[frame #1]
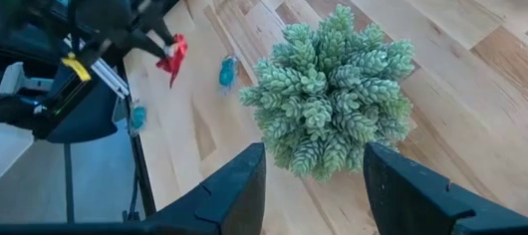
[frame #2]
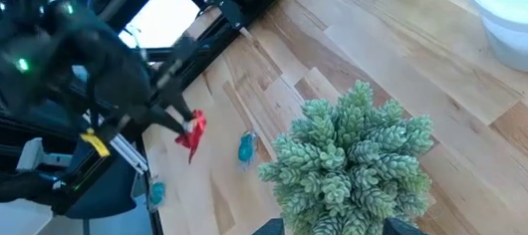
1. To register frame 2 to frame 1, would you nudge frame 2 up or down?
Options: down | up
up
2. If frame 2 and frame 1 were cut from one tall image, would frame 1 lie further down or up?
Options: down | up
down
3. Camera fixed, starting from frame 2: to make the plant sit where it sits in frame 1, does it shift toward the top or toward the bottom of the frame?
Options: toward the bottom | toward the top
toward the top
